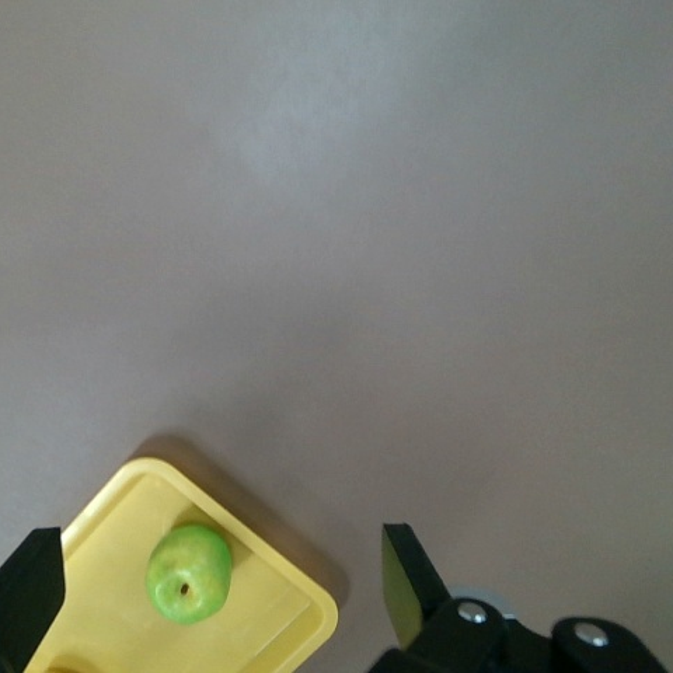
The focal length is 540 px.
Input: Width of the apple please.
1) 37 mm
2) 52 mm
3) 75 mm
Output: 3)
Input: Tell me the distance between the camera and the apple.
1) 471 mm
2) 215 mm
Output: 1)
